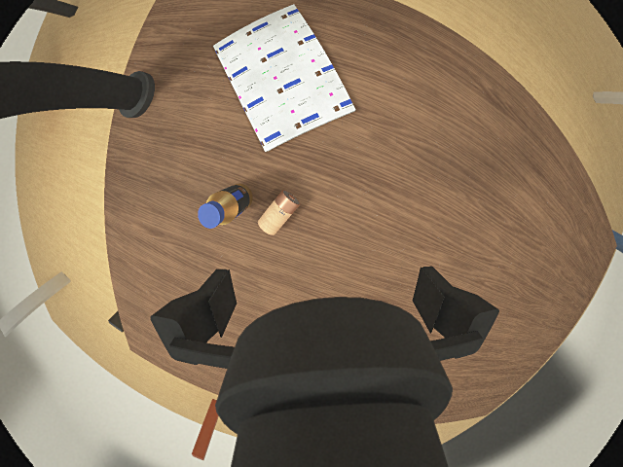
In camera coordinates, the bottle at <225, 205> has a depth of 25.5 cm.
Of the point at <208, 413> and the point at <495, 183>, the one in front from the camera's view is the point at <495, 183>.
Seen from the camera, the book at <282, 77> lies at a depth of 26.1 cm.
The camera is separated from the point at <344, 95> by 26.7 cm.
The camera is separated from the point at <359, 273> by 37.5 cm.
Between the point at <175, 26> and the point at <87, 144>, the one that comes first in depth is the point at <175, 26>.
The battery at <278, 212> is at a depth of 31.0 cm.
